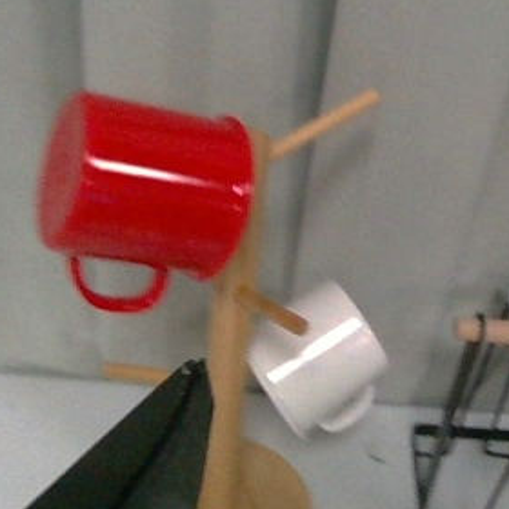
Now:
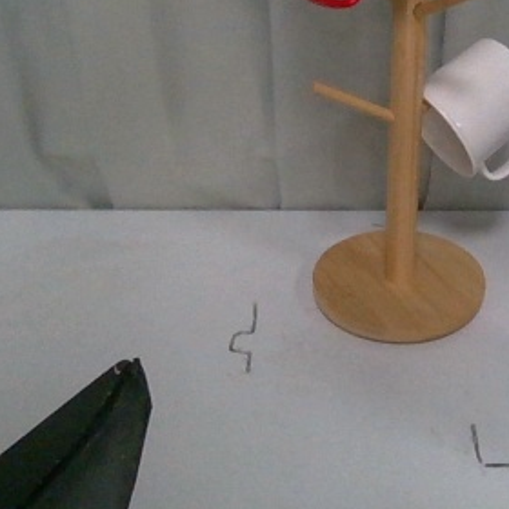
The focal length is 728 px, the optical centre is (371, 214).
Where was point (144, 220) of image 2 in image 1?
out of view
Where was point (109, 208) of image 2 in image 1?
out of view
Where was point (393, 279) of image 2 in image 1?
out of view
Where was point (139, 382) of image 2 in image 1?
on the gripper
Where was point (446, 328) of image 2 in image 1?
out of view
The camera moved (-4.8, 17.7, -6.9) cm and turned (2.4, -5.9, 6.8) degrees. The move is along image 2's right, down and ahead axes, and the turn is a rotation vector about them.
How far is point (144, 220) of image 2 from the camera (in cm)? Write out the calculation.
In image 1: out of view, so can't triangulate
Depth: about 61.8 cm
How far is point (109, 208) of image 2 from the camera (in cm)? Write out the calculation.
In image 1: out of view, so can't triangulate
Depth: about 63.0 cm
